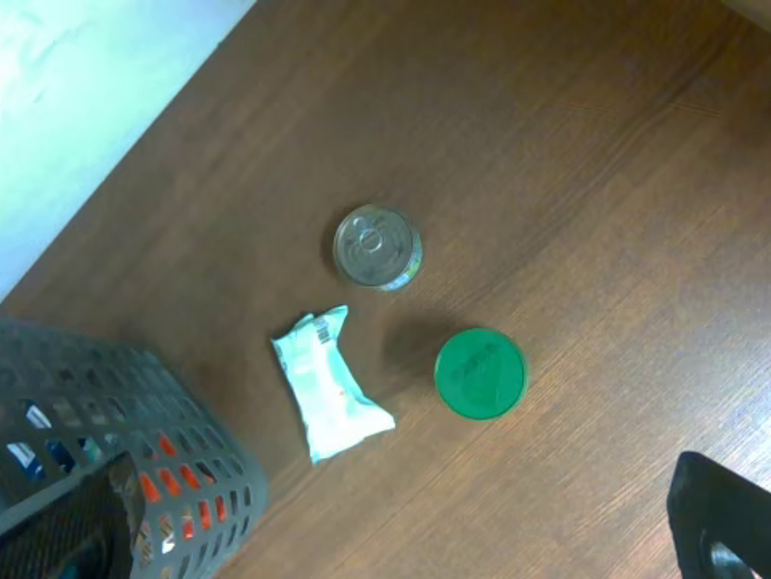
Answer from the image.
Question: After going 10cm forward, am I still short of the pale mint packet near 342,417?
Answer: yes

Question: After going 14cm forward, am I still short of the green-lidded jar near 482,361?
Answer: yes

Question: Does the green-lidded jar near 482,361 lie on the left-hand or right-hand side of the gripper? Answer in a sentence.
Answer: To bring the tool in line with the green-lidded jar near 482,361, nudge it right.

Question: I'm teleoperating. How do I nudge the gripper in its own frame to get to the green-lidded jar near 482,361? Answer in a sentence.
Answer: The hand-frame displacement from the fingertips to the green-lidded jar near 482,361 is 5.2cm to the right, 13.2cm down and 24.9cm forward.

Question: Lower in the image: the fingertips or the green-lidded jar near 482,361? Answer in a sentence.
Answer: In the image, the fingertips appear lower than the green-lidded jar near 482,361.

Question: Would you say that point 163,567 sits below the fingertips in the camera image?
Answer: Yes.

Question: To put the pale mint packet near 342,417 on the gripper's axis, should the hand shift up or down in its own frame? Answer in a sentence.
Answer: For pointing at the pale mint packet near 342,417, the required vertical shift in gripper coordinates is down.

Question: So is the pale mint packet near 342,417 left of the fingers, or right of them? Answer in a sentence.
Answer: In the photo, the pale mint packet near 342,417 is found to the left of the gripper.

